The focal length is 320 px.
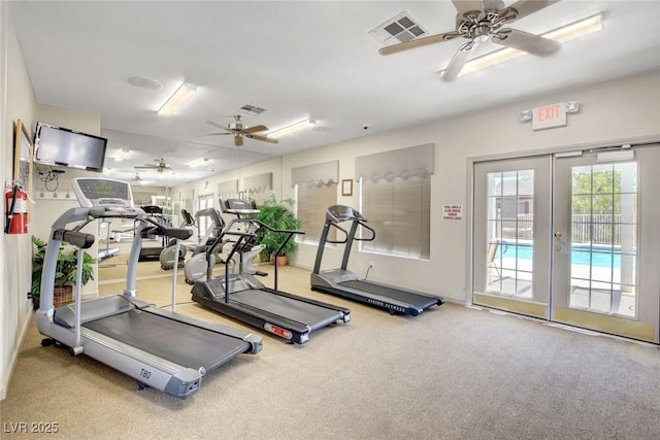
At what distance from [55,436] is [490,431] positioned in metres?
2.61

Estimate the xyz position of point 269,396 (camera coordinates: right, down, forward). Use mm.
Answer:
(-437, 1278, 2340)

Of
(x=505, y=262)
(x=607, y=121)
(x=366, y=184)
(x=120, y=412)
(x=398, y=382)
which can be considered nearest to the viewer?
(x=120, y=412)

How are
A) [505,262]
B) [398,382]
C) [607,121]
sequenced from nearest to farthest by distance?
[398,382]
[607,121]
[505,262]

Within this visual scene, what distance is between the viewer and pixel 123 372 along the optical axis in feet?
7.87

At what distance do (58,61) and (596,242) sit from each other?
6.12 m

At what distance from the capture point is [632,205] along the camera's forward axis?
11.5ft

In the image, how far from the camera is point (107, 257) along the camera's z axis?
17.4 feet

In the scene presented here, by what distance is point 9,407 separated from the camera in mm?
2119

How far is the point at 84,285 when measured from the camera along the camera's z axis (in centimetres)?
448

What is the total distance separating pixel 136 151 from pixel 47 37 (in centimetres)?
346

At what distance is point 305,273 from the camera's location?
6.89m

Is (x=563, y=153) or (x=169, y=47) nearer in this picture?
(x=169, y=47)

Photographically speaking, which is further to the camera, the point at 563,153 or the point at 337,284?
the point at 337,284

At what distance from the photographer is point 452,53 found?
10.1ft

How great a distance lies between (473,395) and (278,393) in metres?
1.45

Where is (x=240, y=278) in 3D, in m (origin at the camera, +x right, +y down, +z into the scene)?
(-1.31, 0.86, 4.73)

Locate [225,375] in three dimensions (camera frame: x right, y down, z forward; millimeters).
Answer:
(-844, 1255, 2604)

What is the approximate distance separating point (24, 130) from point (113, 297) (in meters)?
1.85

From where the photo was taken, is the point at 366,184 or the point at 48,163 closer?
the point at 48,163

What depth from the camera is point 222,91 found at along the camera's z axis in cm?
399

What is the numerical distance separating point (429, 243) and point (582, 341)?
2.28m

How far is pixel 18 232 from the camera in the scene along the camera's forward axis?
7.61 feet
